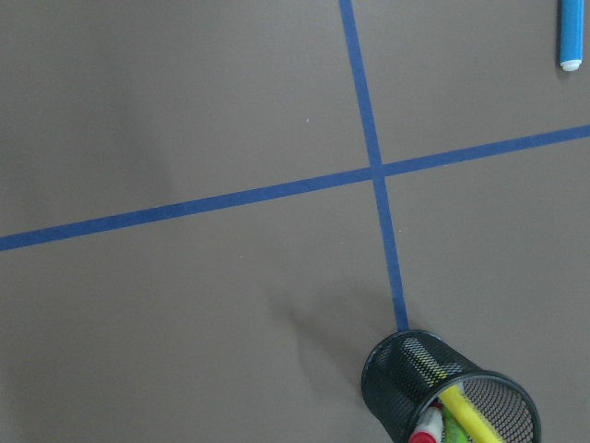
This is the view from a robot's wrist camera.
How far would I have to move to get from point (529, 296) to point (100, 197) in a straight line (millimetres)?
~357 millimetres
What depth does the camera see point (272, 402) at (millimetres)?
I'd say 339 millimetres.
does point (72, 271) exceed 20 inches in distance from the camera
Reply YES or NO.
NO.
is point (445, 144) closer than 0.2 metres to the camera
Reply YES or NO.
NO.
